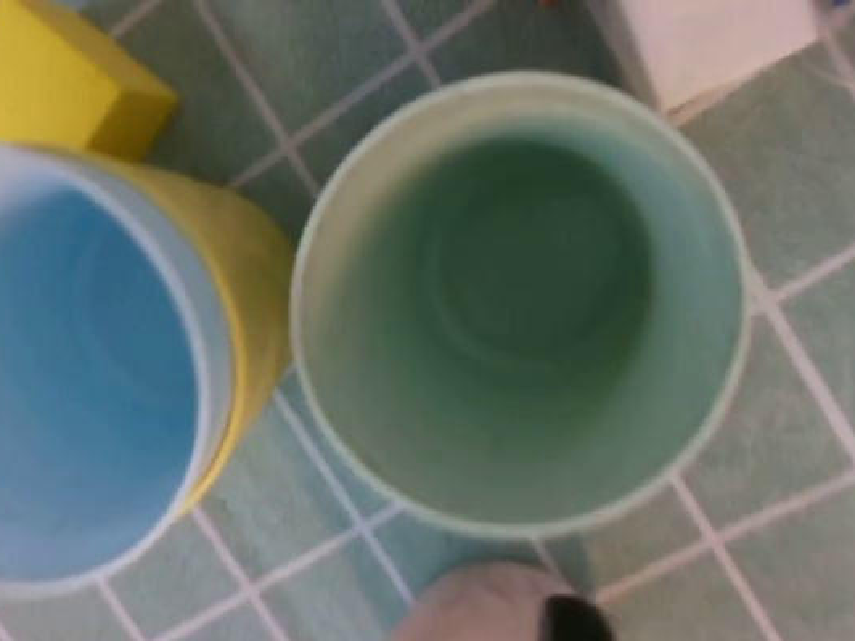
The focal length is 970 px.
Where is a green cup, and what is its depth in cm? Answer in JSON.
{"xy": [521, 304], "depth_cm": 25.4}
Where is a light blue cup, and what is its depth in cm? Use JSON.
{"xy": [53, 338], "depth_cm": 23.8}
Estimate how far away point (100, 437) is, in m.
0.23
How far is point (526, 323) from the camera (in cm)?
25.4
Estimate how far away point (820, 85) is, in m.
0.24
